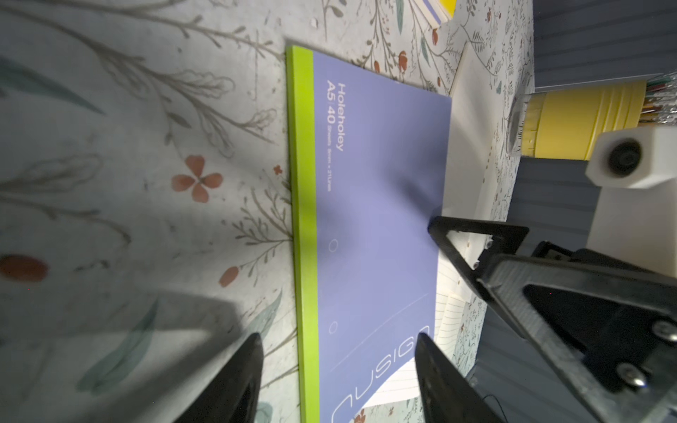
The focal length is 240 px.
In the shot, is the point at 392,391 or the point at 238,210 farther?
the point at 392,391

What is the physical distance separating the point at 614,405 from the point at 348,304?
0.115 meters

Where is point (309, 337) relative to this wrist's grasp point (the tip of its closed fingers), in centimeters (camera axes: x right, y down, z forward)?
(-1.5, 1.1, 2.9)

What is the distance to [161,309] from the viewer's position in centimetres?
7.7

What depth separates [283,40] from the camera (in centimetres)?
9.2

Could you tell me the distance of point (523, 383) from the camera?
60.9 cm

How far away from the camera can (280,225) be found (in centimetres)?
10.5

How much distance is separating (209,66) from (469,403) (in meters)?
0.119

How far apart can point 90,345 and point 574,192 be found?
2.877ft

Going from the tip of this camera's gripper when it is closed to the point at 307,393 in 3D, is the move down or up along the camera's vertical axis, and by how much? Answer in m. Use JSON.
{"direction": "down", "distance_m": 0.044}

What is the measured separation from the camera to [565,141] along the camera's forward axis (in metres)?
0.396

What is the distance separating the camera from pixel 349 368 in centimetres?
15.6

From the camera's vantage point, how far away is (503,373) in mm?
640

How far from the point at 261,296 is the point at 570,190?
32.50 inches

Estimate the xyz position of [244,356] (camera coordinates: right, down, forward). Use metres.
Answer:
(-0.032, 0.046, 0.081)

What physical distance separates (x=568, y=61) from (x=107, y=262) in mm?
879

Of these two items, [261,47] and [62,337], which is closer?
[62,337]

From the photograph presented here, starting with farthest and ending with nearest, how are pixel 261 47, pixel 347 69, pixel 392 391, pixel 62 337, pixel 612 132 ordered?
pixel 392 391 > pixel 612 132 > pixel 347 69 > pixel 261 47 > pixel 62 337

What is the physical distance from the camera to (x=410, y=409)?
28.6cm

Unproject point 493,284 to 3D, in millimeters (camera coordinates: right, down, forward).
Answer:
(68, 30, 104)

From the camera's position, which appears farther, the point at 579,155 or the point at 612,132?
the point at 579,155

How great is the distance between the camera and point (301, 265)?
0.369 feet

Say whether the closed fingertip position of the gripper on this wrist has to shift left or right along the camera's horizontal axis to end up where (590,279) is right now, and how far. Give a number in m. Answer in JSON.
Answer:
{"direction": "right", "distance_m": 0.103}

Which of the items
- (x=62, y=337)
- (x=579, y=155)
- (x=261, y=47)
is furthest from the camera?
(x=579, y=155)

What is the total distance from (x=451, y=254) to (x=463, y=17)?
7.87 inches

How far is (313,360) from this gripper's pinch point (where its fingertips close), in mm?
45

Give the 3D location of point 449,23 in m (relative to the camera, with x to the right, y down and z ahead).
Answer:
(0.092, -0.146, 0.196)
